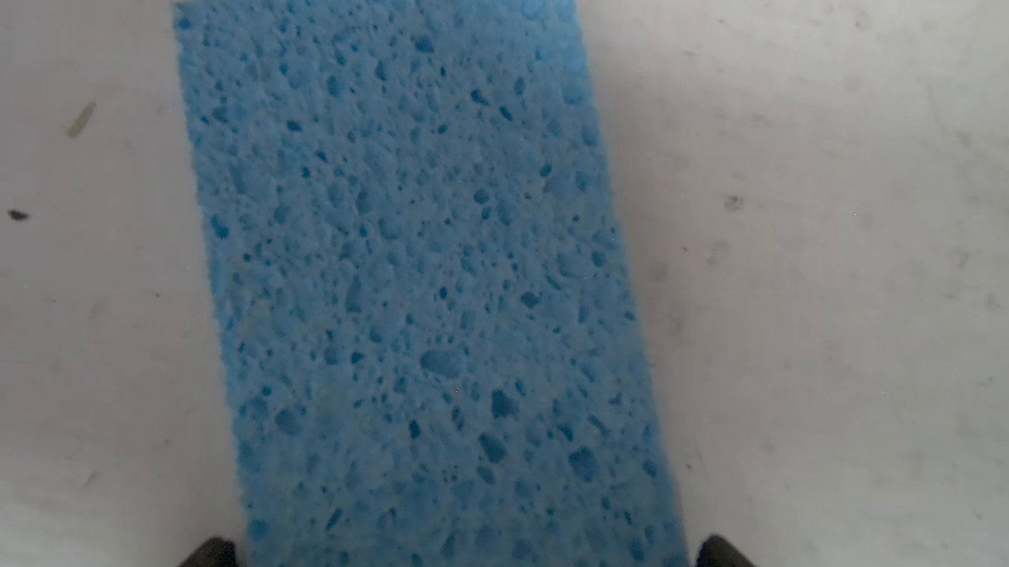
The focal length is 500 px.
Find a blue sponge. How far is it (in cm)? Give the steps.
Location: (467, 530)
Endpoints: (224, 362), (629, 292)
Size in pixels = sqrt((629 - 224)^2 + (362 - 292)^2) = 411 px
Actual size ≈ 7.3 cm
Distance = focal length * actual size / size in pixels = 500 * 7.3 / 411 = 8.9 cm
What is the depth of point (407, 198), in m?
0.091
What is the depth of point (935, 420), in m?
0.106
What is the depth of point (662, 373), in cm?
10.5
